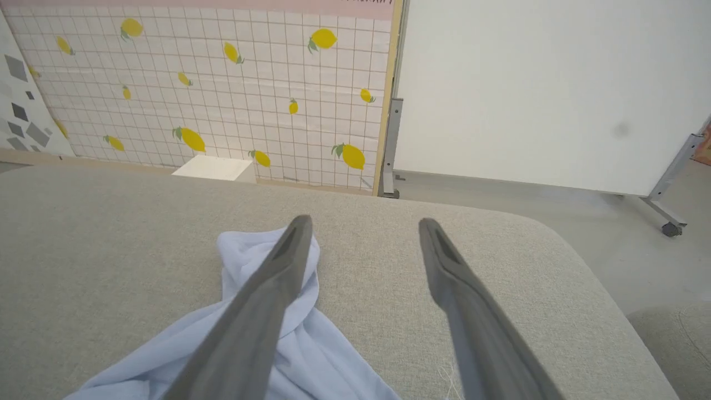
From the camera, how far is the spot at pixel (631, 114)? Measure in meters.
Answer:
Approx. 0.960 m.
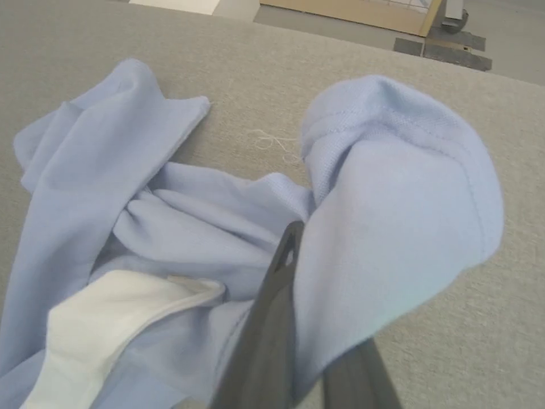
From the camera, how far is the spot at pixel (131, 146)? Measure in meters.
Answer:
Approx. 0.237 m.
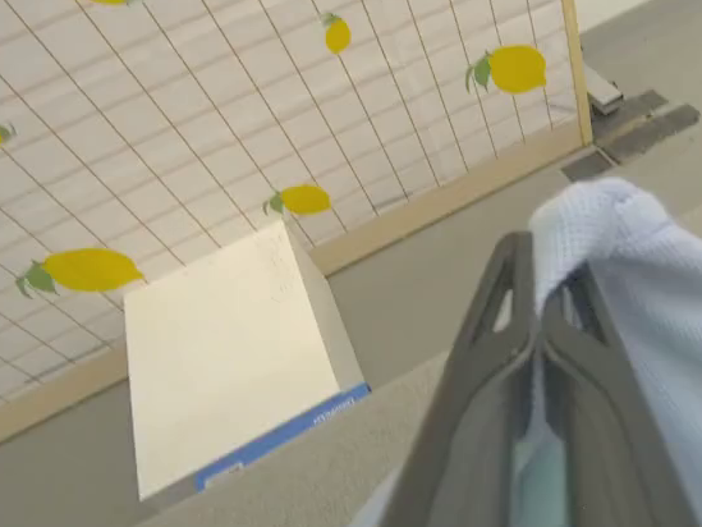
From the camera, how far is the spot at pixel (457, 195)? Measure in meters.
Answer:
Approx. 0.941 m.
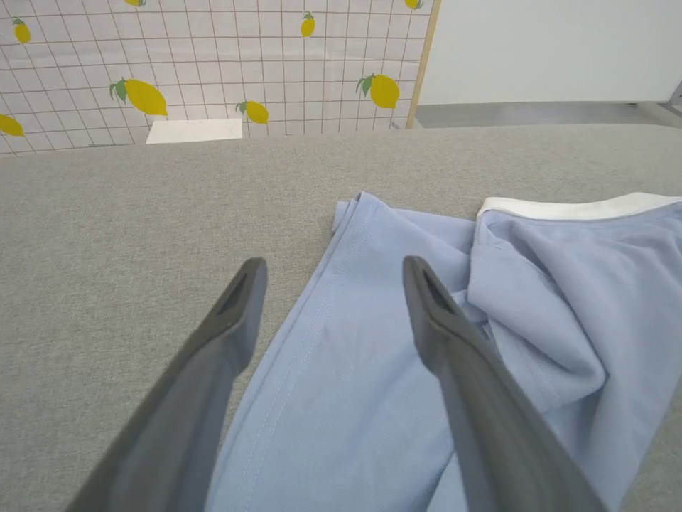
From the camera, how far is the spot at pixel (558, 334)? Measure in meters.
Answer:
Approx. 0.207 m.
